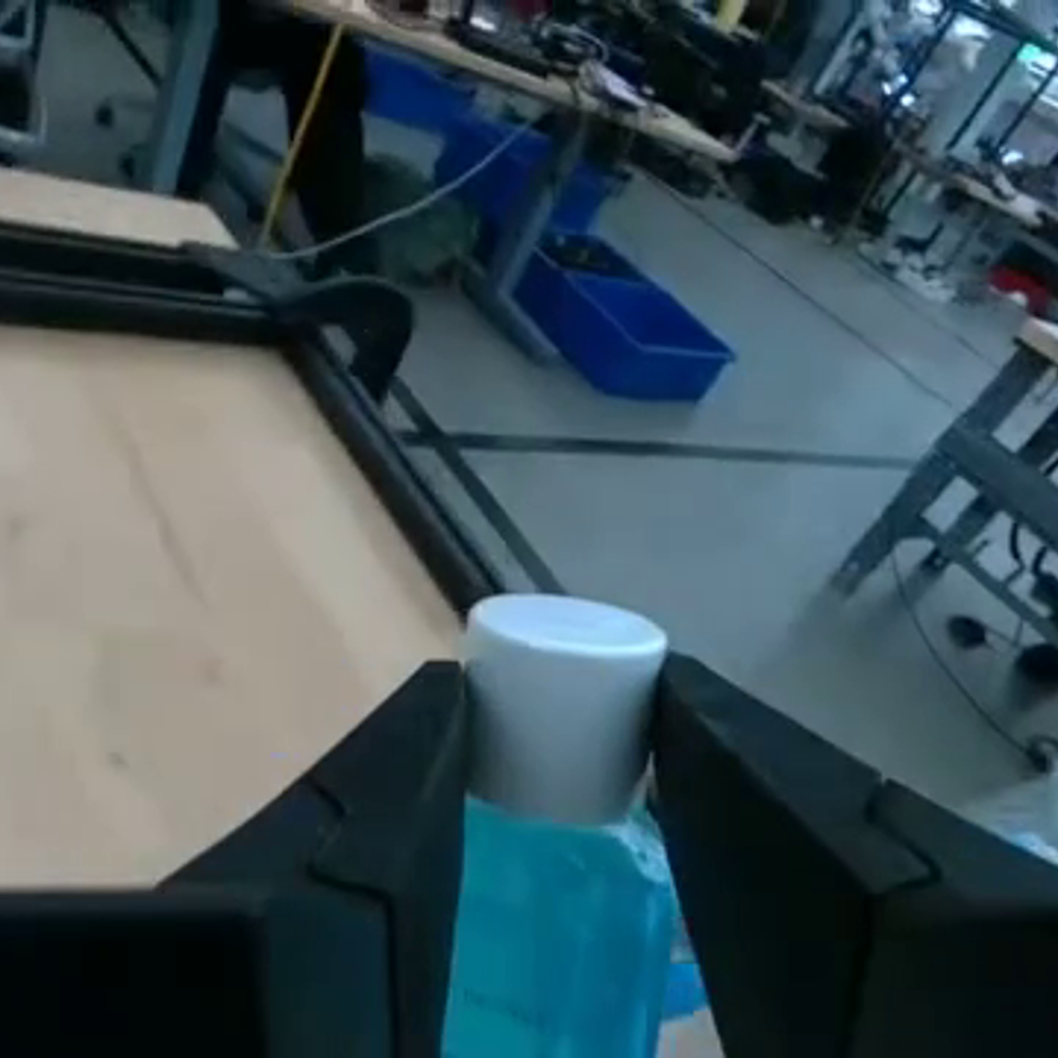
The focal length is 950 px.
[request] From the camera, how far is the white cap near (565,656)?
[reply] Roughly 9.6 cm.
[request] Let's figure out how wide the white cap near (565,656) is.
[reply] Roughly 1.9 cm.
